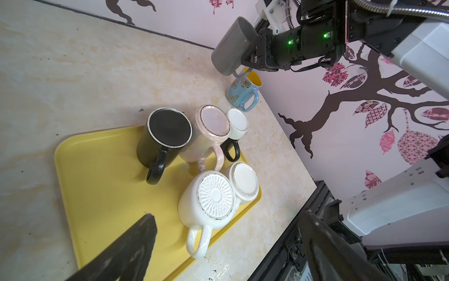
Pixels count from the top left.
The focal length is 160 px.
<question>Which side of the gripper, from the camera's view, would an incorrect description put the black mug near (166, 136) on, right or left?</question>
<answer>right</answer>
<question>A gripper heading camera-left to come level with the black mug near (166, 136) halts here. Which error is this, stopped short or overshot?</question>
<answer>stopped short</answer>
